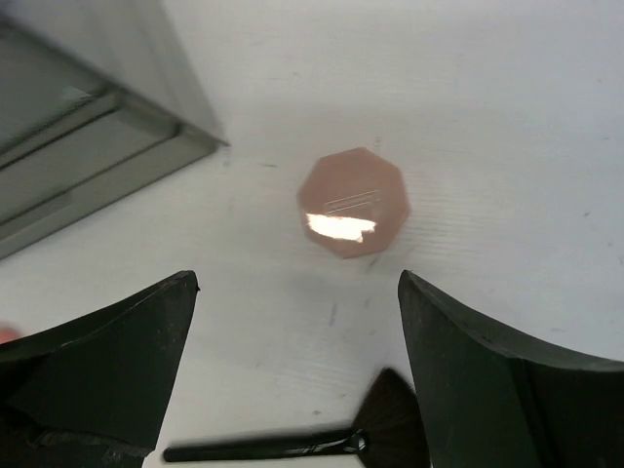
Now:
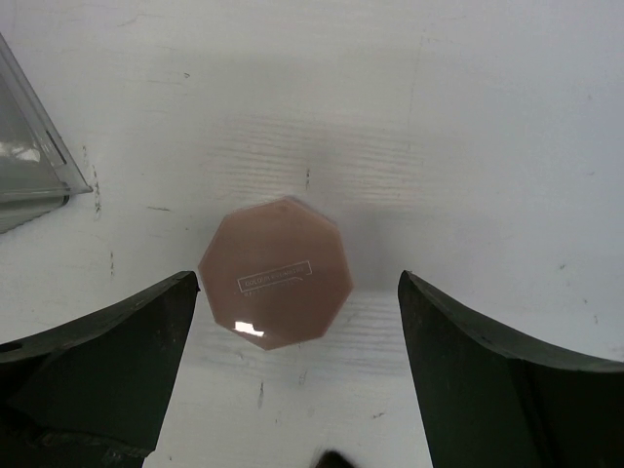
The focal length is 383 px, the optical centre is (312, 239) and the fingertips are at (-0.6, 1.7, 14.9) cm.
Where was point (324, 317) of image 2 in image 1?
[388, 234]
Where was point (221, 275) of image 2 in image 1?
[313, 200]
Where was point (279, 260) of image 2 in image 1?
[356, 189]
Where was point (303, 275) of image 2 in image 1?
[373, 201]
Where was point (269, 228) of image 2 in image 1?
[350, 166]
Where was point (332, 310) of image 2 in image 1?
[395, 228]
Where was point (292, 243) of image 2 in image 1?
[366, 177]
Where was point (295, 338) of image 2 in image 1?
[365, 250]
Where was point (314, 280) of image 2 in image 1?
[381, 205]
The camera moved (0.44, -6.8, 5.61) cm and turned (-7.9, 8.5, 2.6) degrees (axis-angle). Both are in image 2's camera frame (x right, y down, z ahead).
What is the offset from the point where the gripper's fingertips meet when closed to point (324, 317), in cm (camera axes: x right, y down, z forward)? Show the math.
Match in image 1: (388, 234)
Lens distortion: small
Without the rotation = (388, 234) rotated by (7.9, -8.5, -2.6) degrees = (329, 179)
Disparity in y = 179 - 317 = -138 px
Pixels from centre = 179 - 239 = -60 px
Depth = (focal length * move down - pixels from centre * move ahead) / disparity = (383 * (-6.8) - (-60) * 5.61) / (-138) = (-2604.4 - (-336.6)) / (-138) = -2267.8 / (-138) = 16.4 cm
Right of the camera = (x - centre x) * depth / focal length = (324 - 312) * 16.4 / 383 = 0.5 cm
Down from the camera = (y - centre y) * depth / focal length = (317 - 239) * 16.4 / 383 = 3.3 cm
From the fingertips = (right, down, depth) - fingertips = (0.5, 3.3, 16.4) - (-0.6, 1.7, 14.9) = (1.1, 1.6, 1.5) cm
Is that point where the fingertips would close? no
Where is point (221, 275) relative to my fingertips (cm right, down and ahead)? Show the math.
Match in image 1: (313, 200)
Lens distortion: small
Without the rotation = (313, 200) rotated by (7.9, -8.5, -2.6) degrees = (252, 146)
Disparity in y = 146 - 275 = -129 px
Pixels from centre = 146 - 239 = -93 px
Depth = (focal length * move down - pixels from centre * move ahead) / disparity = (383 * (-6.8) - (-93) * 5.61) / (-129) = (-2604.4 - (-521.73)) / (-129) = -2082.67 / (-129) = 16.1 cm
Right of the camera = (x - centre x) * depth / focal length = (221 - 312) * 16.1 / 383 = -3.8 cm
Down from the camera = (y - centre y) * depth / focal length = (275 - 239) * 16.1 / 383 = 1.5 cm
From the fingertips = (right, down, depth) - fingertips = (-3.8, 1.5, 16.1) - (-0.6, 1.7, 14.9) = (-3.2, -0.2, 1.2) cm
Is that point where the fingertips would close? maybe
